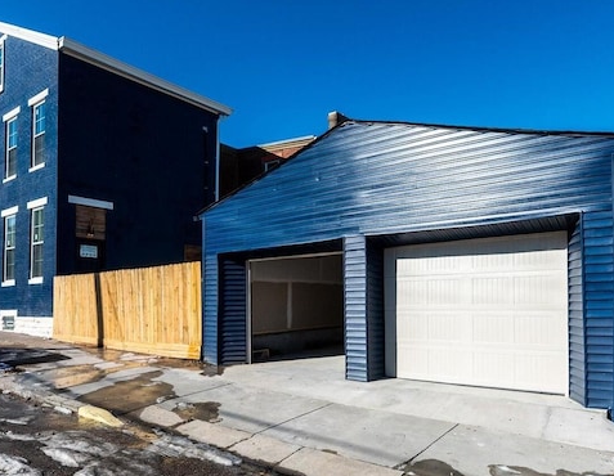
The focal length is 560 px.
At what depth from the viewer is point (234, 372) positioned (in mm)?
10494

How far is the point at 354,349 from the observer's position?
9.51m

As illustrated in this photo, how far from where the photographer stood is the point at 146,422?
23.8 ft

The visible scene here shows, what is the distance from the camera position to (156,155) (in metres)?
19.5

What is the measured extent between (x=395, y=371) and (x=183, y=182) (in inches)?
520

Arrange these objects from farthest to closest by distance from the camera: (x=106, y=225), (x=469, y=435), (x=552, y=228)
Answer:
(x=106, y=225) → (x=552, y=228) → (x=469, y=435)

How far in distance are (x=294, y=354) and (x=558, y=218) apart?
732cm

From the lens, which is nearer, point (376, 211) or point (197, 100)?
point (376, 211)

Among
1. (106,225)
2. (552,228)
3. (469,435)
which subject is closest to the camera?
(469,435)

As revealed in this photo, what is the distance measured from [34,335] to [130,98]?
8.30m

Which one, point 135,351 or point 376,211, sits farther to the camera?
point 135,351

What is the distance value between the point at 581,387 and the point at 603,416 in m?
0.48

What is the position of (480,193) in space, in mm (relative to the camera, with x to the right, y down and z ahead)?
(2525, -655, 8288)

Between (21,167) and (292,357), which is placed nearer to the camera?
(292,357)

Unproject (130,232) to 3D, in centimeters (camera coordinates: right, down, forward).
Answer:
(-596, -19, 1850)

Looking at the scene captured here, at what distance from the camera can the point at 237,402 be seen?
824cm

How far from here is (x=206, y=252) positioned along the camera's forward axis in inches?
461

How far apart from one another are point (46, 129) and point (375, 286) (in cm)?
1238

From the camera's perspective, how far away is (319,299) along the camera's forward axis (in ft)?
50.2

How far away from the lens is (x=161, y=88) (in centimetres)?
1945

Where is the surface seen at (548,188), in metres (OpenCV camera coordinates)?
(3.25, -0.68, 7.71)

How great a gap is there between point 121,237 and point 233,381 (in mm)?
10152

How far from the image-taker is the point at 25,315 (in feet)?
56.2
